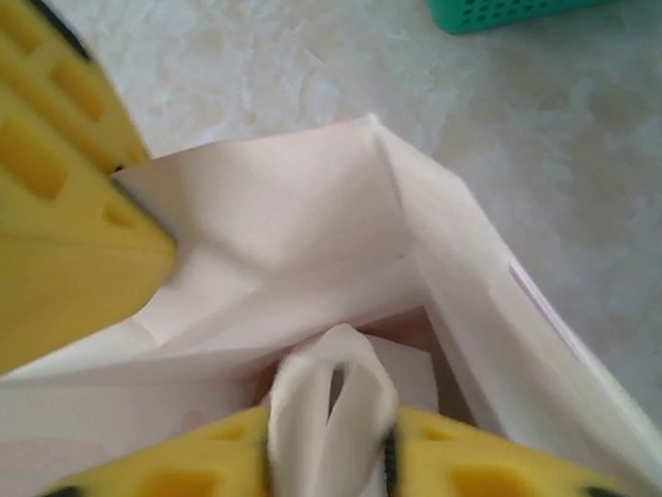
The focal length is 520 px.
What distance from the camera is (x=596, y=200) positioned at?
12.80 inches

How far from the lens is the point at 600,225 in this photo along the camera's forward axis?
1.051 feet

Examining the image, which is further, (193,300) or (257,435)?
(193,300)

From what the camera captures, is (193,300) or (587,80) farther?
(587,80)

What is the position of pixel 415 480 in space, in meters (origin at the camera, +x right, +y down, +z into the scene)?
(0.011, 0.030, 0.067)

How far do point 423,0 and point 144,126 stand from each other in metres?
0.233

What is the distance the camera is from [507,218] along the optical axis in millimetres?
331

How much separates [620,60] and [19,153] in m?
0.386

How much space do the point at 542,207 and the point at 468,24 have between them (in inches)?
5.44

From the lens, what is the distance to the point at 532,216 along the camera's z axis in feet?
1.080

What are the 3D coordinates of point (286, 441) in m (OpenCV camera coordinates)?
(-0.007, 0.029, 0.078)

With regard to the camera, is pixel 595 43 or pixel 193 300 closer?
pixel 193 300

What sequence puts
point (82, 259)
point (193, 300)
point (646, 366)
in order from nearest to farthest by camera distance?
point (82, 259), point (193, 300), point (646, 366)

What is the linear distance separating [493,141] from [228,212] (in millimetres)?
292

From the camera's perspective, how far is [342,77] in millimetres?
381

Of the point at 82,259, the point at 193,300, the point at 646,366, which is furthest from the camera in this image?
the point at 646,366

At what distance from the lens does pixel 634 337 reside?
0.300 metres

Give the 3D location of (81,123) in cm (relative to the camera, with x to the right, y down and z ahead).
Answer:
(-3.9, -1.9, 8.0)

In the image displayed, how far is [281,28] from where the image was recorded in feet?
1.324

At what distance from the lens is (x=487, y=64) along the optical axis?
364mm

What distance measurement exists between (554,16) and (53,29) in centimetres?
37.0

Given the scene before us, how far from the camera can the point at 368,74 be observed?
37.8cm
